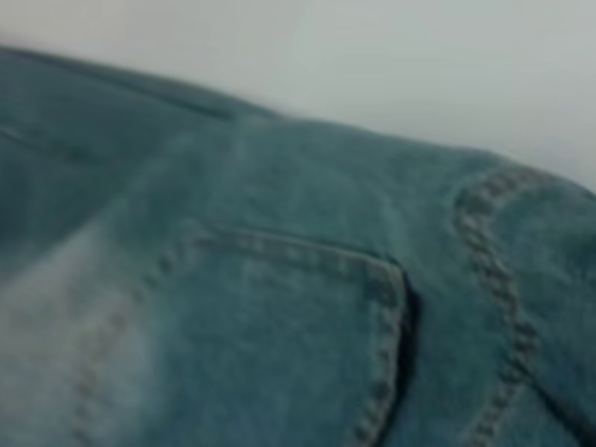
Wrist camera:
[INFO] point (113, 31) depth (inches): 19
[INFO] camera depth of point (230, 45) (inches): 17
[INFO] more distant: point (292, 94) or point (591, 90): point (292, 94)
[INFO] point (588, 15) depth value (inches): 13
